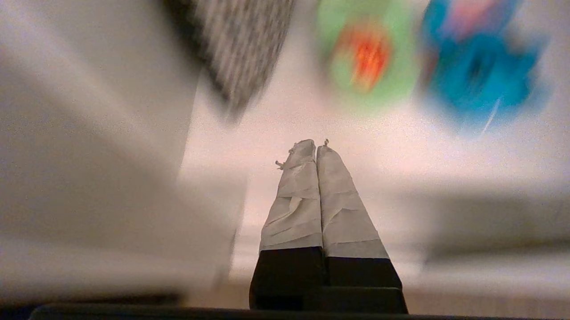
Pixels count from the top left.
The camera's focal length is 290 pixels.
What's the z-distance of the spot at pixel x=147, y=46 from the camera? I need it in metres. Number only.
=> 0.243
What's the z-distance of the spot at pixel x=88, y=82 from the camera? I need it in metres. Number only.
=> 0.197
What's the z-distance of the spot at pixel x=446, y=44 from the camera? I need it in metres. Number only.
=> 0.335
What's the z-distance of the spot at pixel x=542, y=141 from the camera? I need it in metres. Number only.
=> 0.346
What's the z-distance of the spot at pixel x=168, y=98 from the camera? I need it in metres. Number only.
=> 0.288
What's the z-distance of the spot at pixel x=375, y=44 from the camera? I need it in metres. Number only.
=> 0.327
